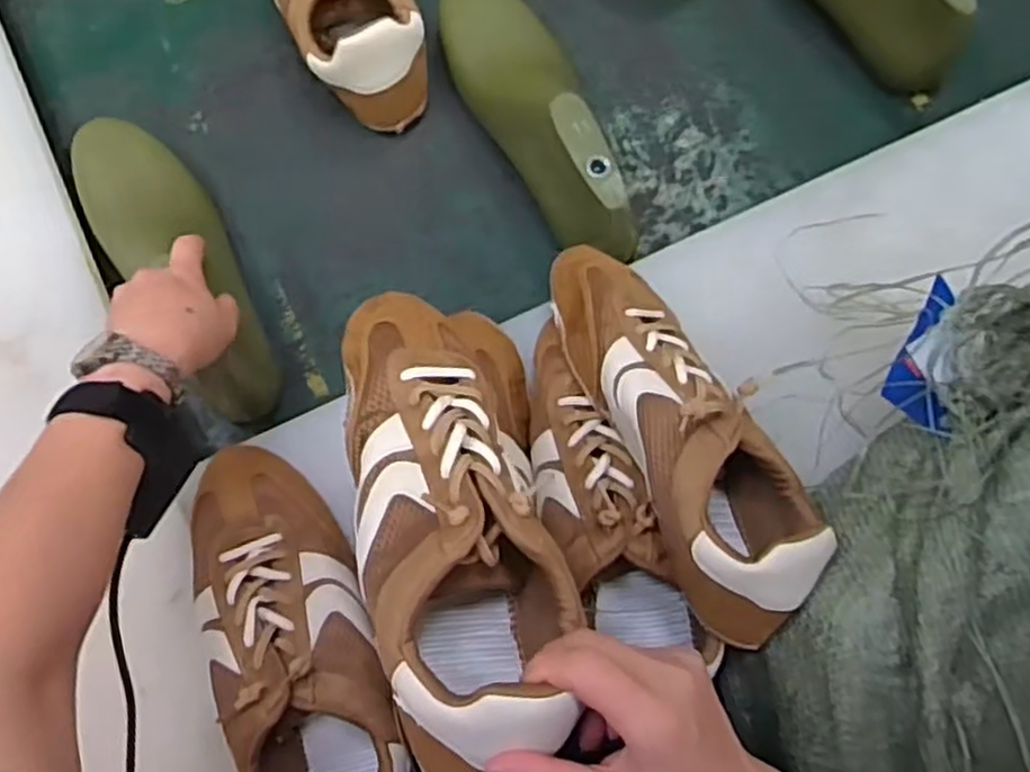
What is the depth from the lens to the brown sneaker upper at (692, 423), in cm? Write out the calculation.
Edges: (558, 255), (792, 614)
Actual size parallel to the image plane ≈ 25.9 cm
Size in pixels = √((792 - 558)² + (614 - 255)²) = 429 px
Focal length ≈ 820 px
Distance from the camera = focal length × actual size / size in pixels = 820 × 25.9 / 429 = 49.5 cm
